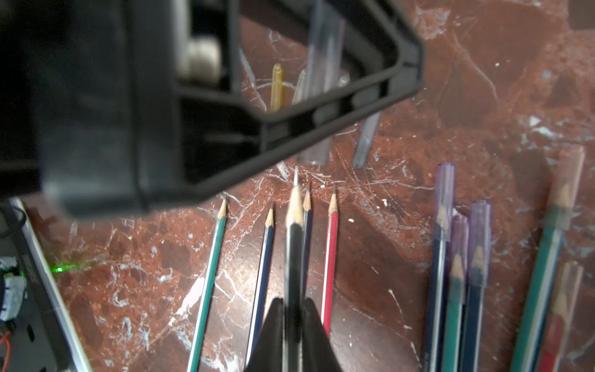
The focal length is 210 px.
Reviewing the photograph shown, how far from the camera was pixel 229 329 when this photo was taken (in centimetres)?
15.6

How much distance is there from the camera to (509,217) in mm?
127

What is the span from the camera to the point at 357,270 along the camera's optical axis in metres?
0.142

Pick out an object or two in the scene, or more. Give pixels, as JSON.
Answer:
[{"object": "dark pencil", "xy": [294, 244]}]

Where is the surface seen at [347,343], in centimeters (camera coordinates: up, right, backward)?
(-9.5, 3.6, -13.6)

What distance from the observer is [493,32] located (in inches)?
5.76

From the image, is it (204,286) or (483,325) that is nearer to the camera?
(483,325)

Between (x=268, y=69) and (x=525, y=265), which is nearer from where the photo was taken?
(x=525, y=265)

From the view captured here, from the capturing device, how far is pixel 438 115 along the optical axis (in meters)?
0.146

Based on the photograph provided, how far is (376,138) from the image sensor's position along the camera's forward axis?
153 mm

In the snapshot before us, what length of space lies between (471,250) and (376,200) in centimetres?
5.8

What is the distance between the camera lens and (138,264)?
185 mm

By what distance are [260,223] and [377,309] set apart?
9.7 cm

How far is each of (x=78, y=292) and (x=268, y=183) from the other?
20.6cm

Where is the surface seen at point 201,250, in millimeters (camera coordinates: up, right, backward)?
(-48, -74, -172)

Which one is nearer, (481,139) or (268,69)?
(481,139)

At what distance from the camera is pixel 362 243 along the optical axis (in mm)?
144

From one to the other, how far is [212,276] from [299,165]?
0.343 feet
